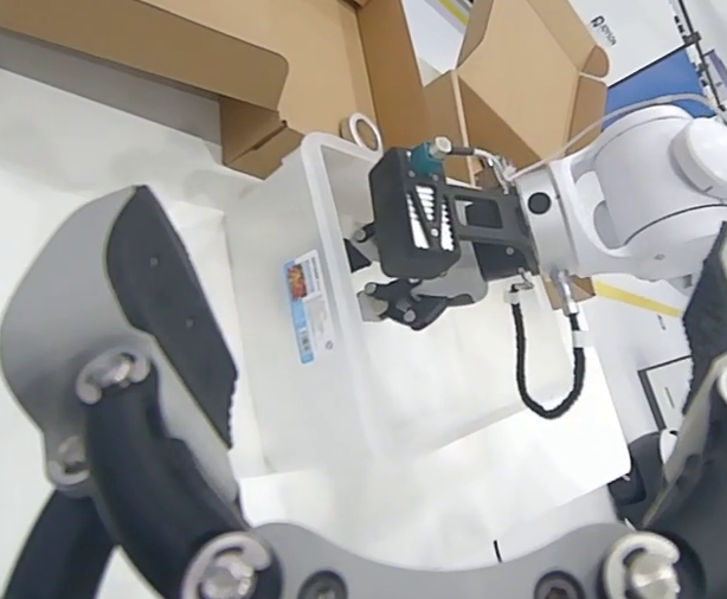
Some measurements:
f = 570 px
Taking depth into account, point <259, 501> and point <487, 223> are 22 cm apart.
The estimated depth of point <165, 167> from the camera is 38 cm.
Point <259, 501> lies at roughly 37 cm from the camera.
